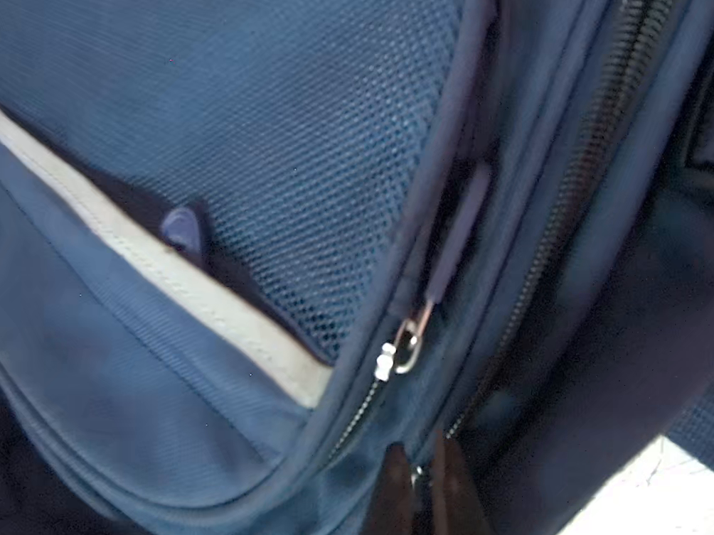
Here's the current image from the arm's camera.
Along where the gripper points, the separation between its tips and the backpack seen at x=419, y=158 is 3 centimetres.
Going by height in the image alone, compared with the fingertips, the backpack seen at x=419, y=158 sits higher.
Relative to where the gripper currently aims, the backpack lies 0 centimetres left and 5 centimetres up.
